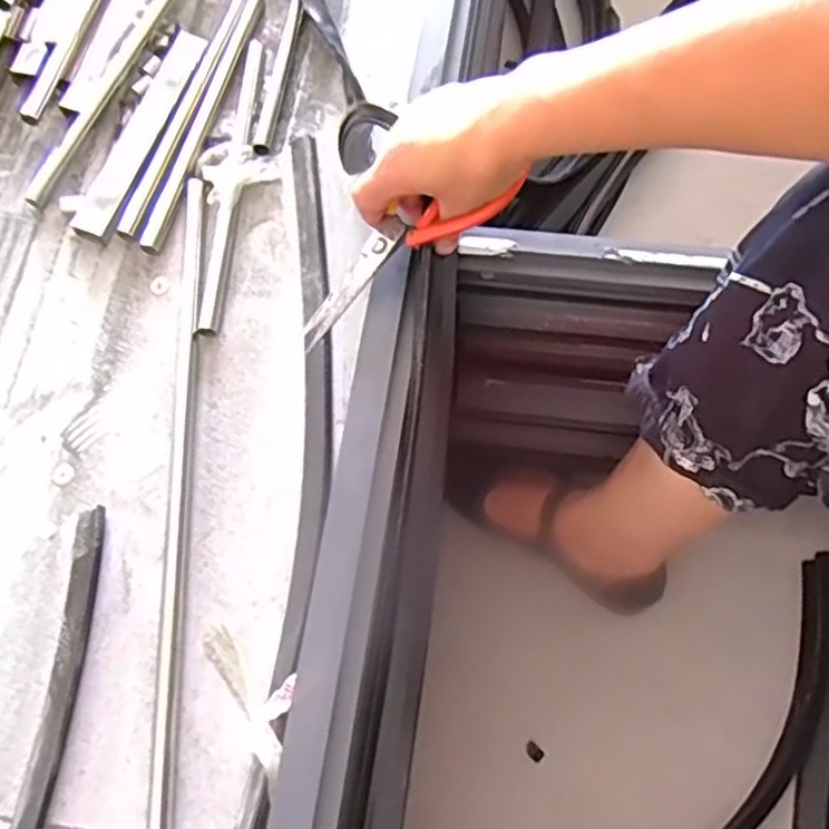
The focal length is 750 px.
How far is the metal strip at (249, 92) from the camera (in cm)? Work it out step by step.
Edge pixels: (257, 39), (240, 146)
Actual size: about 14.2 cm
Size in the image = sqrt((257 - 240)^2 + (146 - 39)^2) = 108 px
Depth = focal length * actual size / size in the image = 750 * 14.2 / 108 = 98.6 cm
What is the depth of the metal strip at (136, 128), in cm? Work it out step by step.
Edge pixels: (184, 31), (75, 232)
Actual size: about 29.3 cm
Size in the image = sqrt((184 - 75)^2 + (232 - 31)^2) = 229 px
Depth = focal length * actual size / size in the image = 750 * 29.3 / 229 = 96.0 cm
